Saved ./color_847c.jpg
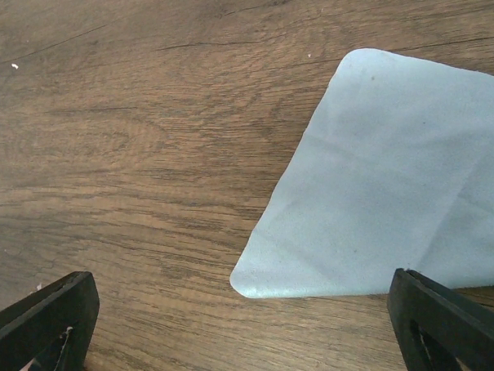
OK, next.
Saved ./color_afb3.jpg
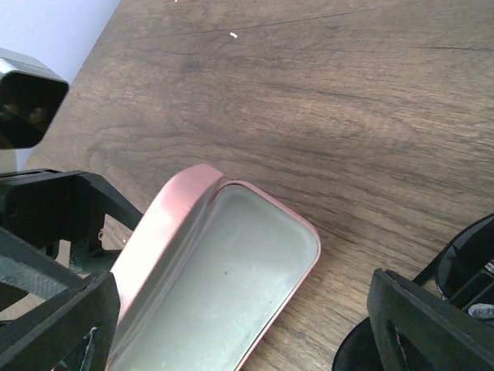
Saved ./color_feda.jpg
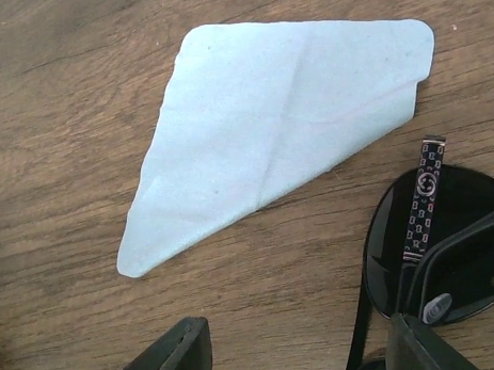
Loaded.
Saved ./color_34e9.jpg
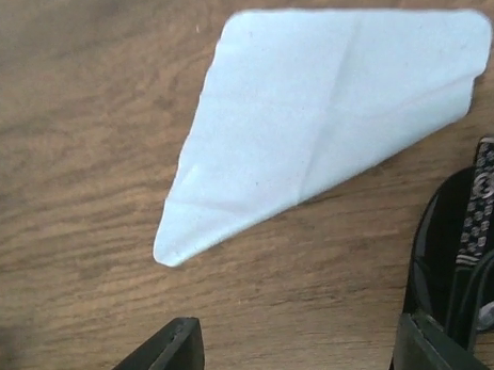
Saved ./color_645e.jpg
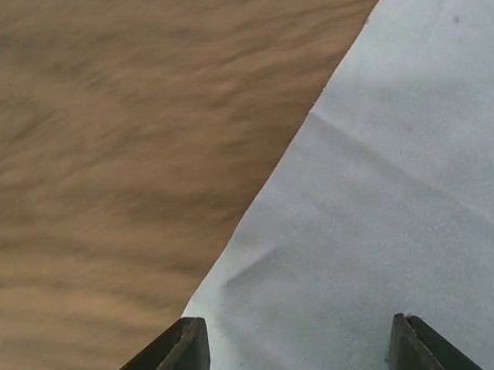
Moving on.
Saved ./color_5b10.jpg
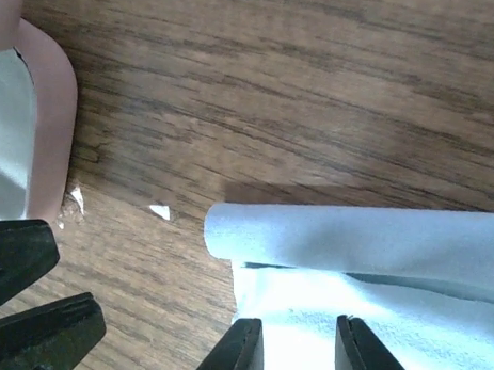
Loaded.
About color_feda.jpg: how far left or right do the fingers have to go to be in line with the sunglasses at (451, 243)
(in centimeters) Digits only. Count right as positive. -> 4.9
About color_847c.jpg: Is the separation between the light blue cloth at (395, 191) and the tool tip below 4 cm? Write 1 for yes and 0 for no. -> 0
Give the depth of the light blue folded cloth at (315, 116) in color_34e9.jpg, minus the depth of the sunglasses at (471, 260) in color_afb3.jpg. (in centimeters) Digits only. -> 4.6
